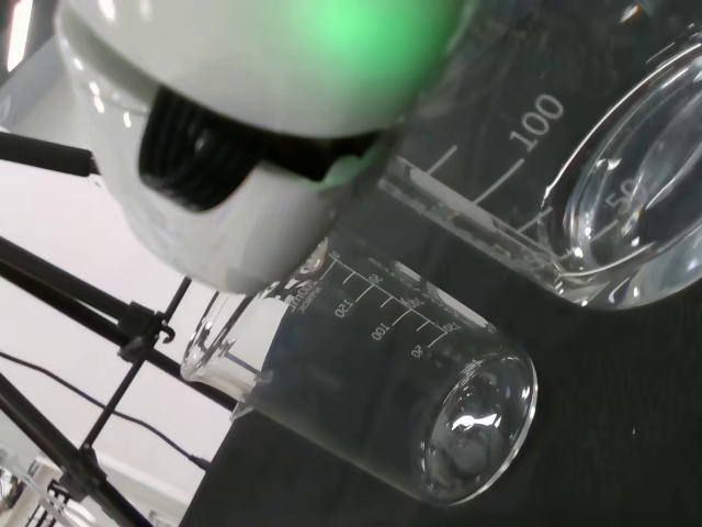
Of point (x=185, y=481) and point (x=273, y=295), the lower depth value goes to point (x=273, y=295).
The range from the camera to point (x=177, y=404) is 2121 mm.
In the depth comparison of point (x=42, y=316) and point (x=513, y=295), the closer one is point (x=513, y=295).
From point (x=273, y=295) to point (x=333, y=264) it is 21 mm.
